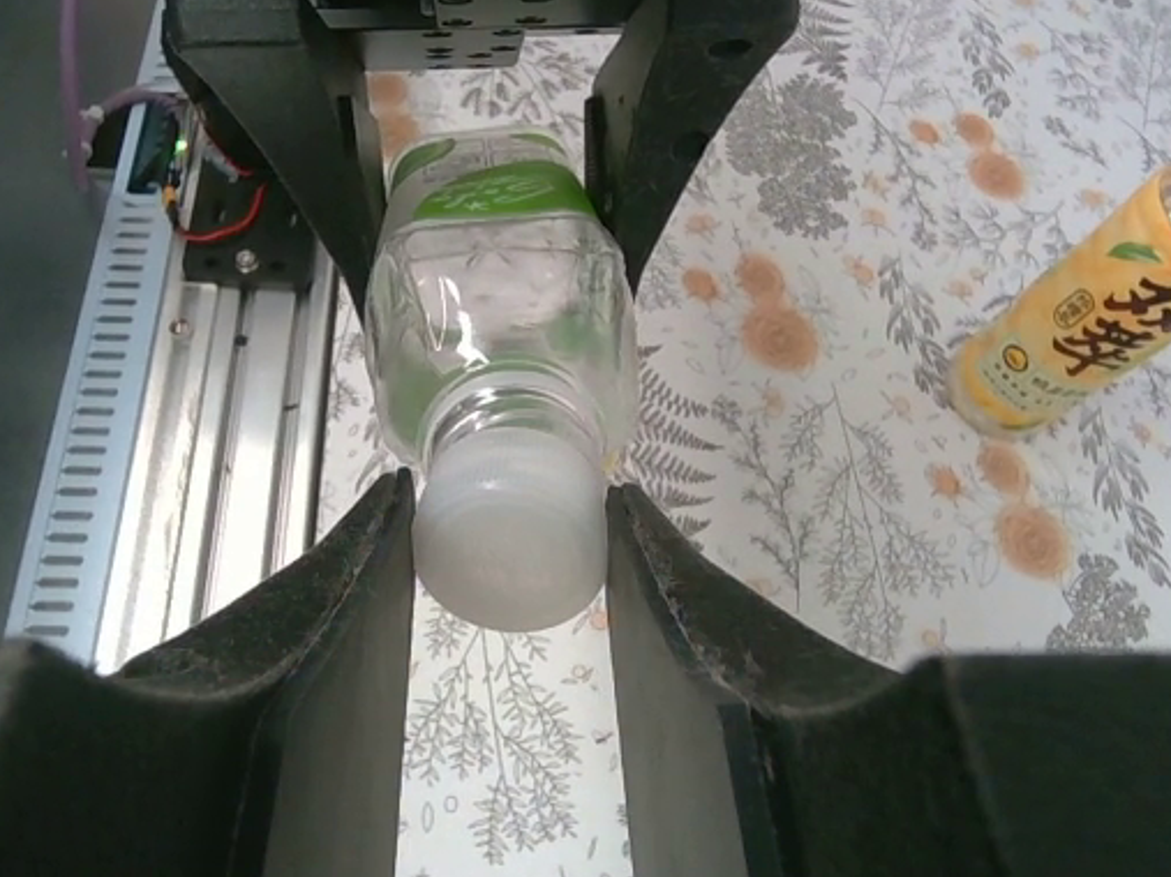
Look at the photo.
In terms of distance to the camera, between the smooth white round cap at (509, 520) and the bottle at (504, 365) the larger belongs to the bottle.
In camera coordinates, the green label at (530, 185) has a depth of 200mm.
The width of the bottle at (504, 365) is 54mm.
